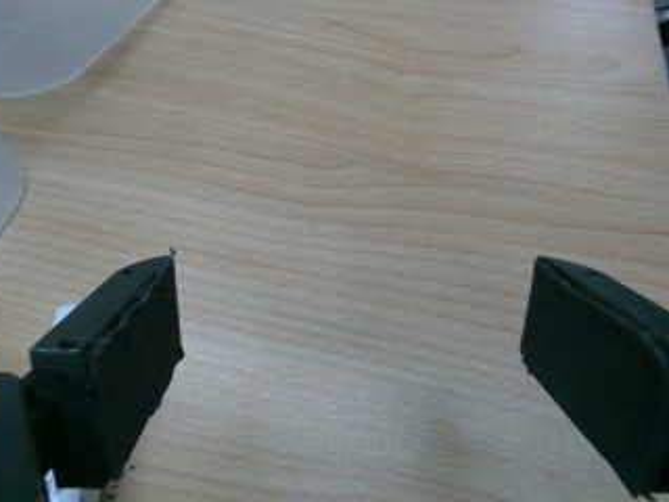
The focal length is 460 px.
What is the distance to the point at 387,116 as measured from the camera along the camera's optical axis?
0.199 m

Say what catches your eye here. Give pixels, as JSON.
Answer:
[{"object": "tube", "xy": [63, 314]}]

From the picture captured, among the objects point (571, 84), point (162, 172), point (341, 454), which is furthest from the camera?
point (571, 84)

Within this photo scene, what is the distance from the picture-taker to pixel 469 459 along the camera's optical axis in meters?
0.127

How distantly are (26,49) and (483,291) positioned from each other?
0.821ft

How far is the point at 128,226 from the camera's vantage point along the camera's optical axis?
6.56 inches

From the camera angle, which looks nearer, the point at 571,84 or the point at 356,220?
the point at 356,220

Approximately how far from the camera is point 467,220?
0.169m

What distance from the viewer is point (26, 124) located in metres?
0.196

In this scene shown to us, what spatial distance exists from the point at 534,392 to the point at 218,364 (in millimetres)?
95

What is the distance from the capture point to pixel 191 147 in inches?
7.41

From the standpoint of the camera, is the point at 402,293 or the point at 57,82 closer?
the point at 402,293

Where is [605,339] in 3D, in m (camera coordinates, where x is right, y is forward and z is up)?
(0.044, 0.076, -0.015)

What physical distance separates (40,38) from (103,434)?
0.247 metres

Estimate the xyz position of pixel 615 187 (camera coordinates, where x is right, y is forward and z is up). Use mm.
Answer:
(108, 179, 24)

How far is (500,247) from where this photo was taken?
163 mm

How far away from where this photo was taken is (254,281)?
15.5cm

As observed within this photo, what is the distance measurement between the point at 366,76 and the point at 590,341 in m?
0.167
